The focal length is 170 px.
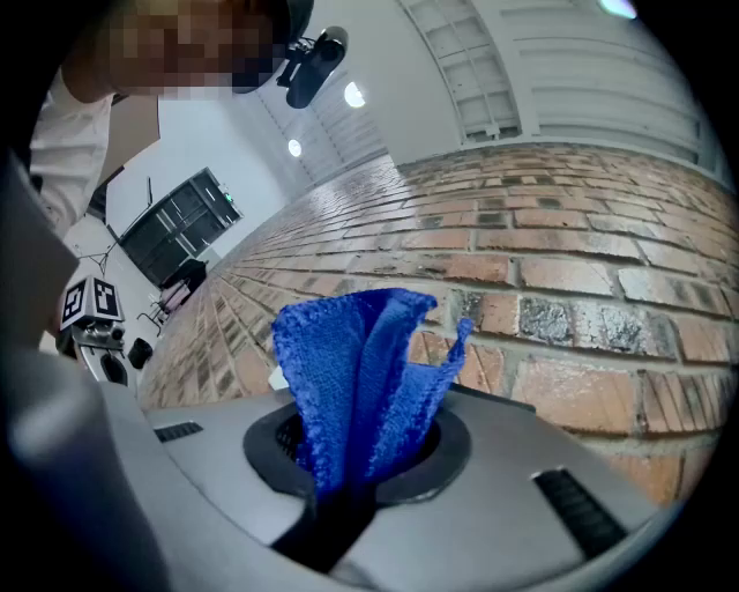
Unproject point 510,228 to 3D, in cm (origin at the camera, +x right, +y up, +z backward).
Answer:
(19.9, 9.2, -20.2)

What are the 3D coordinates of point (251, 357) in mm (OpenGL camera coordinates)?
(-208, -113, -258)

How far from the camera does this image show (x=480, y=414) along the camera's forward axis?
61mm

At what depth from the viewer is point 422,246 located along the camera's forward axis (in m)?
0.262

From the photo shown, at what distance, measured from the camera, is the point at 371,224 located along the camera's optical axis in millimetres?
408

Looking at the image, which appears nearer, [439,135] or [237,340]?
[237,340]

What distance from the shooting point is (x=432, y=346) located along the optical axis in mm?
152

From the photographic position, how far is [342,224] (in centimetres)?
50.7

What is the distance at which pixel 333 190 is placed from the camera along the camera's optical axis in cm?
128.1

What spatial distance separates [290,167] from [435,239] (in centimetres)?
554.0

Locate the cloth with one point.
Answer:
(353, 371)

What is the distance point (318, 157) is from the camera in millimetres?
3527

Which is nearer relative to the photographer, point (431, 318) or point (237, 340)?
point (431, 318)

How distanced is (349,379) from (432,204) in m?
0.395

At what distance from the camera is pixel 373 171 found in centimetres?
108.3

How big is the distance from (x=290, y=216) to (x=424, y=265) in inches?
57.21

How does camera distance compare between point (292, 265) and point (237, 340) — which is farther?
point (292, 265)

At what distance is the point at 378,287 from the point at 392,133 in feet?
3.361
